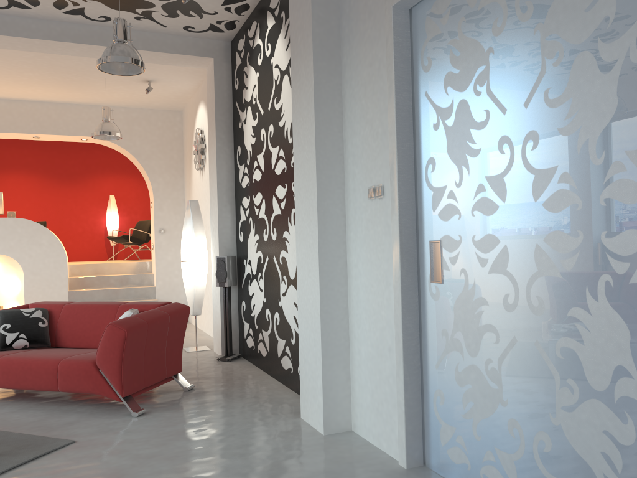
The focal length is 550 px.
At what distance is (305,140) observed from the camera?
3.66m

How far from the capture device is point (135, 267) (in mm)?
9349

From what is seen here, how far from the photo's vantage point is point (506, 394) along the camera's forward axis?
238 cm

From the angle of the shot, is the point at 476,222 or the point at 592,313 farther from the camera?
the point at 476,222

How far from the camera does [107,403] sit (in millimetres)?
4376

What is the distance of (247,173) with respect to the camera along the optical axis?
5.69m

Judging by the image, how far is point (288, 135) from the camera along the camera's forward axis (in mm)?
4524

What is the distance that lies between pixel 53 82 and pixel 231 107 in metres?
2.98

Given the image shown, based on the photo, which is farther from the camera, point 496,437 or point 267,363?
point 267,363

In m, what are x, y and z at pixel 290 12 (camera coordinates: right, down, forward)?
(-0.19, -1.58, 3.86)

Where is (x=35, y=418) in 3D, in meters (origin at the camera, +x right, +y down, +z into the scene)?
(-2.06, 1.31, 4.02)

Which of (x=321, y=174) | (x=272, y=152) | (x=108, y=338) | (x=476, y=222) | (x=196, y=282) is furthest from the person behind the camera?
(x=196, y=282)

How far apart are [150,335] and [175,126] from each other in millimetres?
5625

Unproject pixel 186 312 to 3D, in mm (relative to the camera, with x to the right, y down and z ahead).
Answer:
(-1144, 636, 4798)

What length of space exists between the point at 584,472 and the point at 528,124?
52.6 inches

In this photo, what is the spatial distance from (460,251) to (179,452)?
6.63ft

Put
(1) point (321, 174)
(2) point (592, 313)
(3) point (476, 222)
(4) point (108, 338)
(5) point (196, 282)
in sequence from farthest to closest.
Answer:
(5) point (196, 282) → (4) point (108, 338) → (1) point (321, 174) → (3) point (476, 222) → (2) point (592, 313)

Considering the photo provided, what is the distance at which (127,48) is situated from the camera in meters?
4.48

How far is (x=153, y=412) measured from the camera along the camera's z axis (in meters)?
4.07

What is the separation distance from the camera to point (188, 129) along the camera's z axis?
8700mm

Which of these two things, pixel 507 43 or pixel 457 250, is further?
pixel 457 250

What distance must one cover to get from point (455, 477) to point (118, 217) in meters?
10.1

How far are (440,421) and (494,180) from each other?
126 cm
